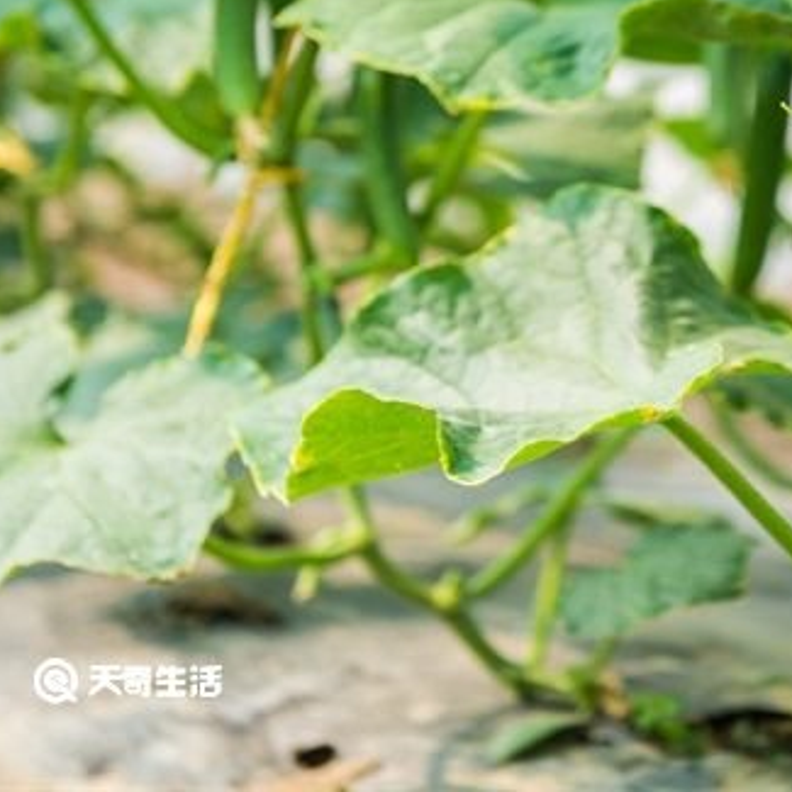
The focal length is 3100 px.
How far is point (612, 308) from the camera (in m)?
1.14
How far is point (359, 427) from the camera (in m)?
1.03
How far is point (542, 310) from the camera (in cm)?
114.3
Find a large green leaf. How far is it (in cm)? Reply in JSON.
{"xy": [515, 354], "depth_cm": 111.8}
